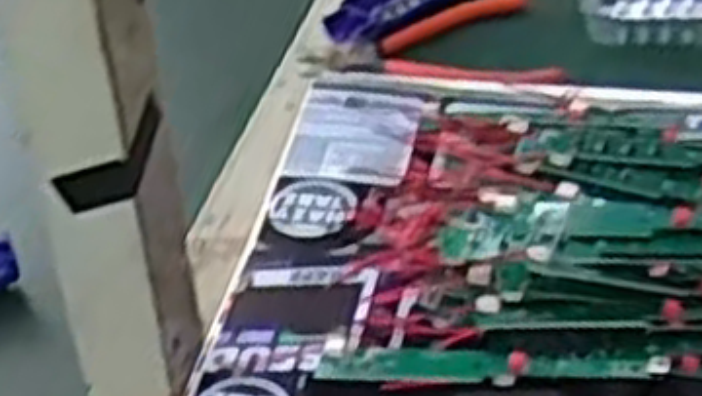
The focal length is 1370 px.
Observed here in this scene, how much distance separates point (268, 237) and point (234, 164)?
75mm

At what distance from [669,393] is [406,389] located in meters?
0.104

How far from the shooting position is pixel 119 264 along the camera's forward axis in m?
0.535

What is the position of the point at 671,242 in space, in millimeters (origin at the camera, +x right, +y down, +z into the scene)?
(138, 19, 583)

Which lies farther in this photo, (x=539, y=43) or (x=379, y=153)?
(x=539, y=43)

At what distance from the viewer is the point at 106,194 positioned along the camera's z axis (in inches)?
20.33

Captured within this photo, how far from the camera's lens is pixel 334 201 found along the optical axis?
67.8 centimetres

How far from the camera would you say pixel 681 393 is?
0.527 metres

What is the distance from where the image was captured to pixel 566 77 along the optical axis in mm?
765

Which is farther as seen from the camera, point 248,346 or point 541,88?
point 541,88

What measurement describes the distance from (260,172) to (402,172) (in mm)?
77

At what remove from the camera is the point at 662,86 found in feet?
2.460

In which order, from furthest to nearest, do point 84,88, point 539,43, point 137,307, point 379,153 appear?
point 539,43
point 379,153
point 137,307
point 84,88

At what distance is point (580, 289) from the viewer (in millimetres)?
561

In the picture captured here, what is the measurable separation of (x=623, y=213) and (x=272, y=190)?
0.622 ft

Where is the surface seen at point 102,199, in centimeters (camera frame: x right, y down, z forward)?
(-9.2, 0.1, 51.9)

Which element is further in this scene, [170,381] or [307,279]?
[307,279]

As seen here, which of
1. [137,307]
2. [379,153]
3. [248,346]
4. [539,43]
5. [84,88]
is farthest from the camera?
[539,43]

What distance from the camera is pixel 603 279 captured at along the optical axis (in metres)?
0.566

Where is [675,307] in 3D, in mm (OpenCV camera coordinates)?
(136, 46, 564)

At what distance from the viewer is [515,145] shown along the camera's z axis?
629 millimetres

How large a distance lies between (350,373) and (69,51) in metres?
0.168

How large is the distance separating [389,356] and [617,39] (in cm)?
34.1
